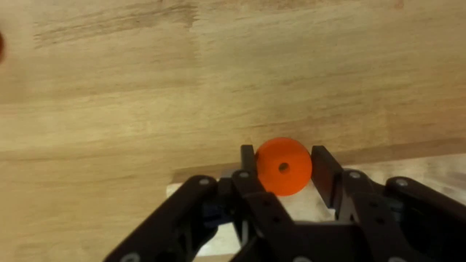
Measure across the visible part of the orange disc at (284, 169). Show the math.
Real span ≈ 3.6 cm
Edges: (280, 137), (288, 195)
Span in the image = √((288 − 280)² + (195 − 137)²) = 59 px
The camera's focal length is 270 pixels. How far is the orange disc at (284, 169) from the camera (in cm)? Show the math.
Distance from the camera = focal length × real span ÷ span in the image = 270 × 3.6 ÷ 59 = 16.5 cm
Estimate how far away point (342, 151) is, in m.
0.20
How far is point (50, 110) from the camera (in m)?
0.21
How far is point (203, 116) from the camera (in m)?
0.20
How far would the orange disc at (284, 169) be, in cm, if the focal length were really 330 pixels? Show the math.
Distance from the camera = focal length × real span ÷ span in the image = 330 × 3.6 ÷ 59 = 20.1 cm
